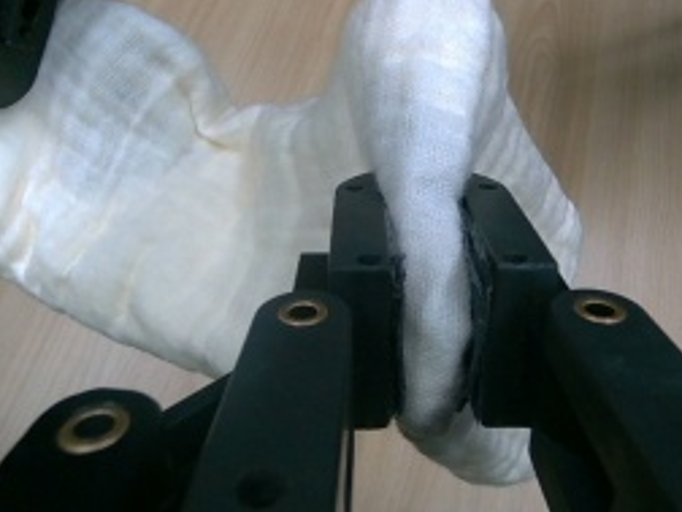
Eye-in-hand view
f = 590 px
depth of the spot at pixel column 415, row 12:
11.4 centimeters.
farthest of the spot at pixel column 520, row 505 and the spot at pixel column 545, row 188:
The spot at pixel column 520, row 505.
farther item, the spot at pixel column 434, row 9 vs the spot at pixel column 188, row 245:
The spot at pixel column 188, row 245.
camera-to-spot at pixel column 418, row 478 distance:
26.1 centimeters.
depth at the spot at pixel column 393, row 47:
11.1 centimeters.
range the spot at pixel column 434, row 9 to the spot at pixel column 393, row 47:
1.3 centimeters.
the spot at pixel column 418, row 478 → the spot at pixel column 520, row 505 length:
4.6 centimeters.
